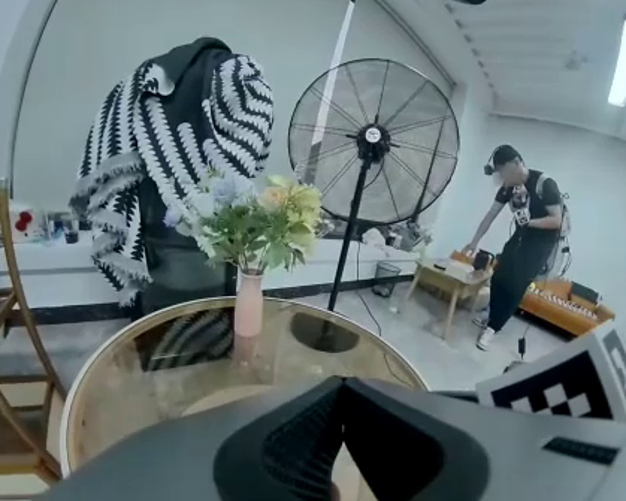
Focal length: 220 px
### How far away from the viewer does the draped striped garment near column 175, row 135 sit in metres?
Maybe 0.57 m.

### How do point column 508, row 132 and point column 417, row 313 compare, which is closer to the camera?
Point column 417, row 313 is closer to the camera.

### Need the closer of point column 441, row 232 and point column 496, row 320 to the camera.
Point column 496, row 320 is the nearer one.

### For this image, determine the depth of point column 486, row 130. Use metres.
I'd say 2.59 m.

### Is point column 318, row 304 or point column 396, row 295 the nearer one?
The closer one is point column 318, row 304.

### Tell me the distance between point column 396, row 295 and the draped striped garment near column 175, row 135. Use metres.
Looks like 2.02 m.

